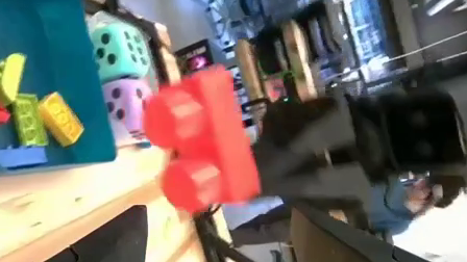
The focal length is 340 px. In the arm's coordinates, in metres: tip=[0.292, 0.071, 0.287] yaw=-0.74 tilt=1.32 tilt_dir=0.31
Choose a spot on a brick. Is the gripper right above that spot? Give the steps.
Brick: at (197, 158)
Spot straight below the gripper: left of the image
Error right in the image ≈ 0.018 m
Error up in the image ≈ 0.045 m
Image right, in the arm's axes = (cos(yaw), sin(yaw)) = (cos(-0.74), sin(-0.74)) = (0.738, -0.674)
Image up, in the arm's axes = (-sin(yaw), cos(yaw)) = (0.674, 0.738)
Move = error right · image right + error up · image up = 0.018 · (0.738, -0.674) + 0.045 · (0.674, 0.738) = (0.044, 0.021) m
Goal = tip + move = (0.292, 0.071) + (0.044, 0.021) = (0.336, 0.092) m
Length of the move = √(0.044² + 0.021²) = 0.049 m
Lined up (within 0.02 m)? 0.049 ≥ 0.02, so no
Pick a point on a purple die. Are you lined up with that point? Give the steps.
Purple die: at (127, 102)
Spot straight below the gripper: left of the image
Error right in the image ≈ 0.170 m
Error up in the image ≈ 0.324 m
Image right, in the arm's axes = (cos(yaw), sin(yaw)) = (cos(-0.74), sin(-0.74)) = (0.738, -0.674)
Image up, in the arm's axes = (-sin(yaw), cos(yaw)) = (0.674, 0.738)
Move = error right · image right + error up · image up = 0.170 · (0.738, -0.674) + 0.324 · (0.674, 0.738) = (0.344, 0.125) m
Goal = tip + move = (0.292, 0.071) + (0.344, 0.125) = (0.636, 0.196) m
Length of the move = √(0.344² + 0.125²) = 0.366 m
Lined up (within 0.02 m)? 0.366 ≥ 0.02, so no
